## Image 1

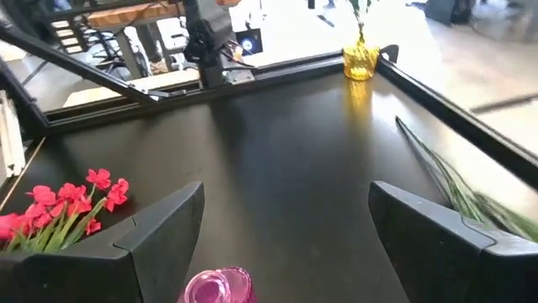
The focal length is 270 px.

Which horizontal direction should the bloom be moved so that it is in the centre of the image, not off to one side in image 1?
right
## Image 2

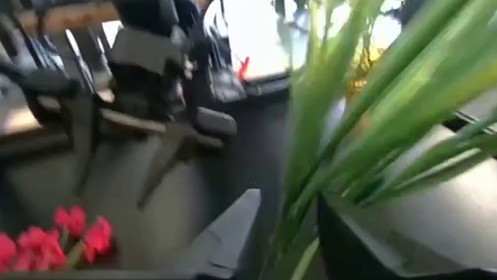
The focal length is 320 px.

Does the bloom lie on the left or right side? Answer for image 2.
left
